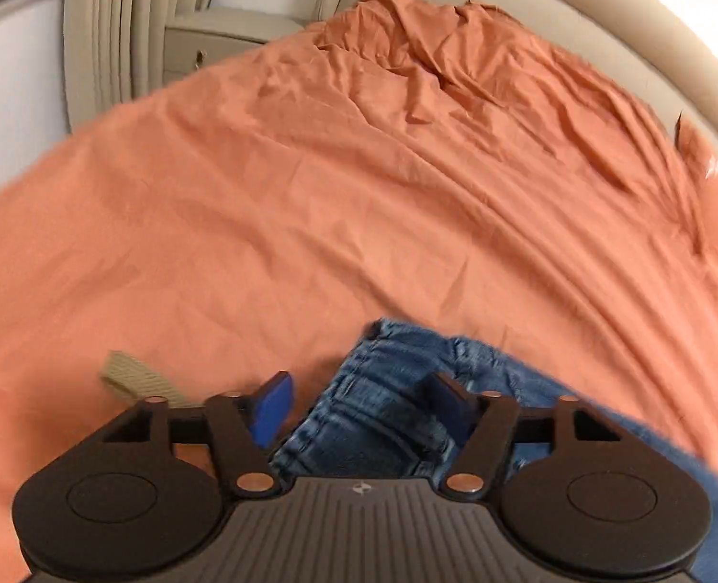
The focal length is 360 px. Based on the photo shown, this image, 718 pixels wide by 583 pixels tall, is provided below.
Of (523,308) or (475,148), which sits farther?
(475,148)

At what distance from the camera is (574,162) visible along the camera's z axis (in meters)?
0.545

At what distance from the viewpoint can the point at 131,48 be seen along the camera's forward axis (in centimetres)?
67.3

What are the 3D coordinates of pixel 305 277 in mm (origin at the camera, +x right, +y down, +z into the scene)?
(-34, -9, 226)

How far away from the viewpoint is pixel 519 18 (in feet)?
2.193

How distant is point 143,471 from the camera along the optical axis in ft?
0.182

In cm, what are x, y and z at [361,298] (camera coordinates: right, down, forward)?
(0.2, 0.5, 23.0)

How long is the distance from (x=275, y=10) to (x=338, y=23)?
1.807 feet

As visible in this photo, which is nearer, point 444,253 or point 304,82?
point 444,253

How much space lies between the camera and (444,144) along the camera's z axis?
1.323ft

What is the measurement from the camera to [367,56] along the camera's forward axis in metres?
0.591

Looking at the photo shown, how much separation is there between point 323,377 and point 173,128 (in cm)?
27.7

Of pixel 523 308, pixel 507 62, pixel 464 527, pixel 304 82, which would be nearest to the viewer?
pixel 464 527

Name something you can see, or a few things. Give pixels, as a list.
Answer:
- waistband (382,395)

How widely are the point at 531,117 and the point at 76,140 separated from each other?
2.210ft

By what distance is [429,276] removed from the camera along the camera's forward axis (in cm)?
25.8

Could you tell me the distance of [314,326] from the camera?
21.0cm

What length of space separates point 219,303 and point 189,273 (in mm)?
30
